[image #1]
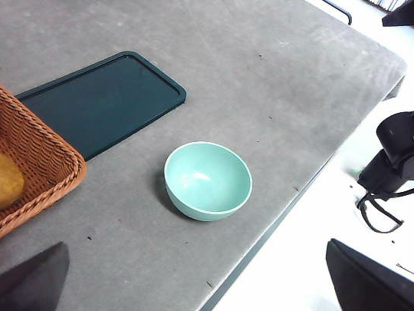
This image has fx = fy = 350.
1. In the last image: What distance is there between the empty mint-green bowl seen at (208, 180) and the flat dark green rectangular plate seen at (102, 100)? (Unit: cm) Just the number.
22.6
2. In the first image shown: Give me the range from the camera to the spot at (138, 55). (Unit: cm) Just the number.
67.1
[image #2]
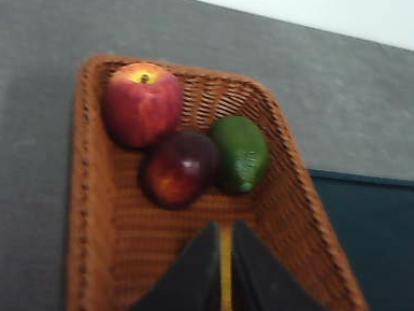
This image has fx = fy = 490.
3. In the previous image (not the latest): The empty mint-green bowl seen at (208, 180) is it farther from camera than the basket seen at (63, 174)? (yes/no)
yes
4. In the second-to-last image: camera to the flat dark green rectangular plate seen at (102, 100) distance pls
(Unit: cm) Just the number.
57.8
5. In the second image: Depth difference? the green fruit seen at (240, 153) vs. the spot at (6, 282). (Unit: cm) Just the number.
8.0
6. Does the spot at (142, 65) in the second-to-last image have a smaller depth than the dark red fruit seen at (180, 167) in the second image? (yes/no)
no
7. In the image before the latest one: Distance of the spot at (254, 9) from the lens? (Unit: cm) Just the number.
91.8
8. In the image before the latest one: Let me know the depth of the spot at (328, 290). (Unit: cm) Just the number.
45.3
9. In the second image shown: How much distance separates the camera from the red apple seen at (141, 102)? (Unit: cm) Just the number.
40.4
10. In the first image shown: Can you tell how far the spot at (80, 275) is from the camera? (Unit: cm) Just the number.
39.3
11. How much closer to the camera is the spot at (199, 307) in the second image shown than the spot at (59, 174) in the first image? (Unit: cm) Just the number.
34.5
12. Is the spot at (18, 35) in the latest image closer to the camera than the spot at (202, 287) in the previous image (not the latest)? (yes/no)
no
